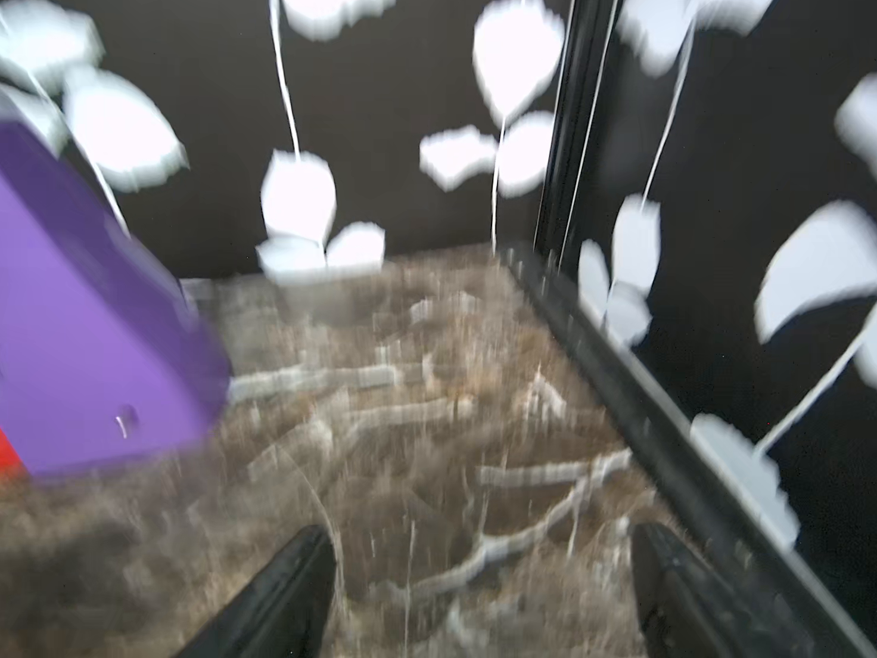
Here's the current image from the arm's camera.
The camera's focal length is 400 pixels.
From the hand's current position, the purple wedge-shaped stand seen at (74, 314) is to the left.
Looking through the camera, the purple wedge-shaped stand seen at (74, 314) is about 8.6 inches away.
